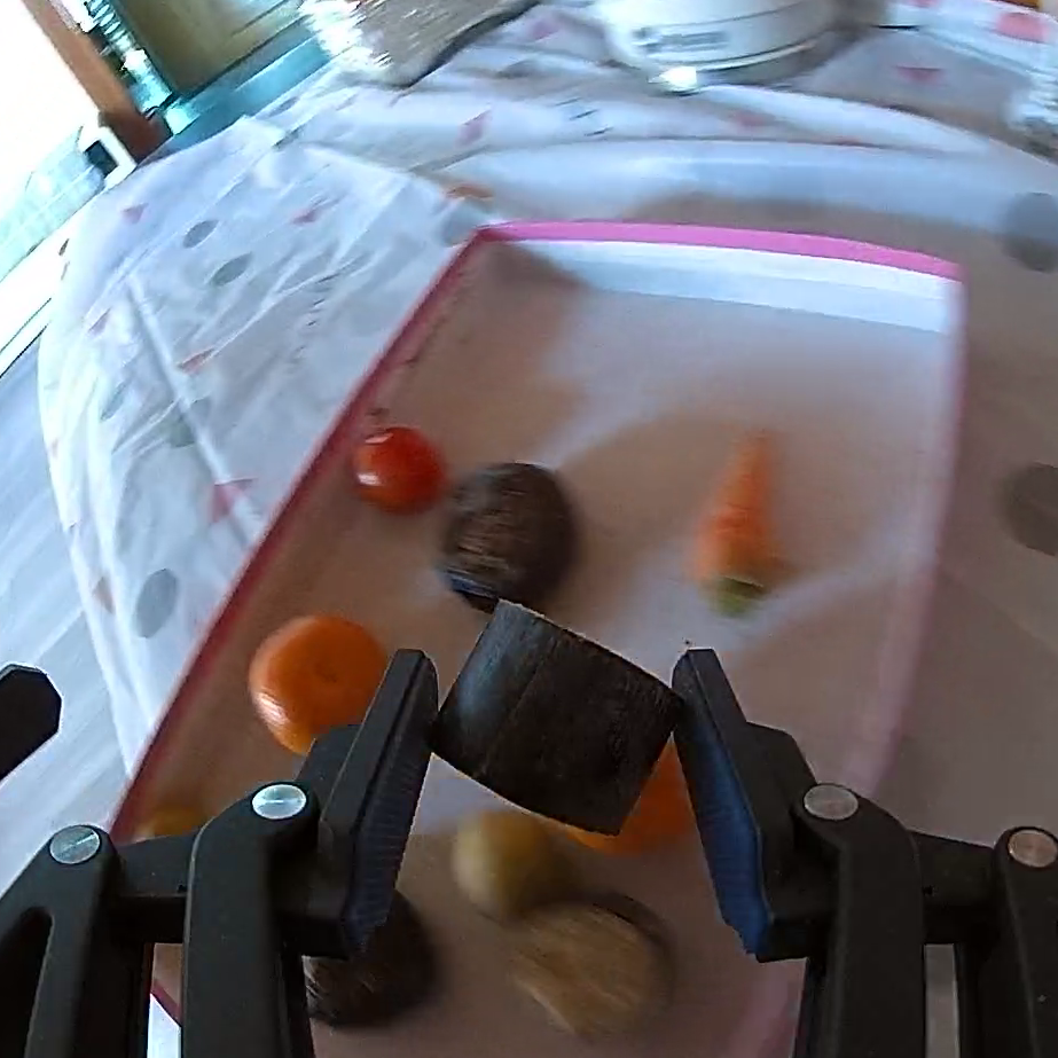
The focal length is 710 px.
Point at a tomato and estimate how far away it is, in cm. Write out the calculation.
Pixel: (397, 469)
Opposite edges: (352, 470), (446, 470)
Size in pixels = 446 - 352 = 94 px
True size ≈ 3.2 cm
Distance = focal length × true size / size in pixels = 710 × 3.2 / 94 = 24.2 cm
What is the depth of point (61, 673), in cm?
106.2
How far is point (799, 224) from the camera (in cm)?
26.0
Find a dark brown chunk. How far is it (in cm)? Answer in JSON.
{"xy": [557, 723], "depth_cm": 10.2}
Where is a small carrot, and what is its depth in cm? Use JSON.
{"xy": [737, 523], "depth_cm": 18.1}
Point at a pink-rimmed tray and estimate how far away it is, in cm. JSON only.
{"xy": [371, 396], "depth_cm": 24.9}
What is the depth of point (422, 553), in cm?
23.0
